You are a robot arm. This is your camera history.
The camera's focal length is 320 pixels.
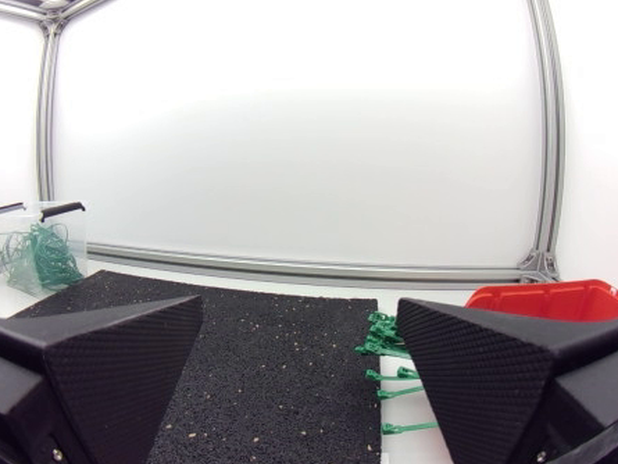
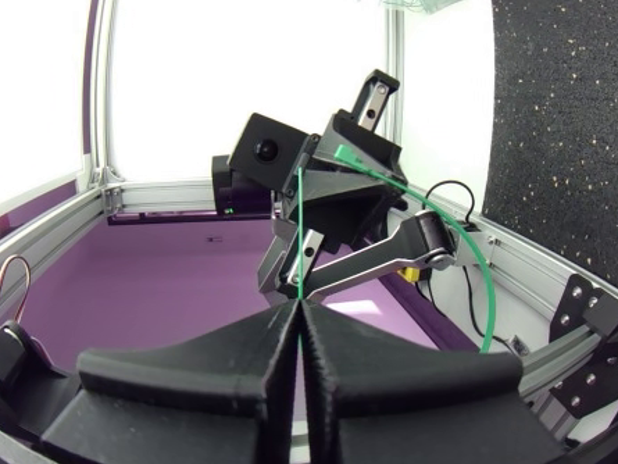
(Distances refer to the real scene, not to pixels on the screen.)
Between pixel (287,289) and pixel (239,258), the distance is 274.5 centimeters.
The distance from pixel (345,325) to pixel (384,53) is 84.8 centimeters.
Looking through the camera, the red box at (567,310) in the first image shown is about 26.7 centimeters away.
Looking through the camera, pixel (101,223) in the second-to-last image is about 74.8 centimeters away.
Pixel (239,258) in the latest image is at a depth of 287.4 centimeters.
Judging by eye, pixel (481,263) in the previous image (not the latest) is 59.4 centimeters from the camera.
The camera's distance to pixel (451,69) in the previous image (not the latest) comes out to 51.6 centimeters.
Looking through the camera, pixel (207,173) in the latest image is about 74.5 centimeters away.
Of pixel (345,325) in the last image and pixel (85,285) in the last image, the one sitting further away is pixel (85,285) in the last image.
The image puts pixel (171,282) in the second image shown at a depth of 240.7 centimeters.
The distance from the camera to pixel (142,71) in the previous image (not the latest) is 62.5 centimeters.
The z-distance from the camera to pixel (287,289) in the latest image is 21.0 centimeters.
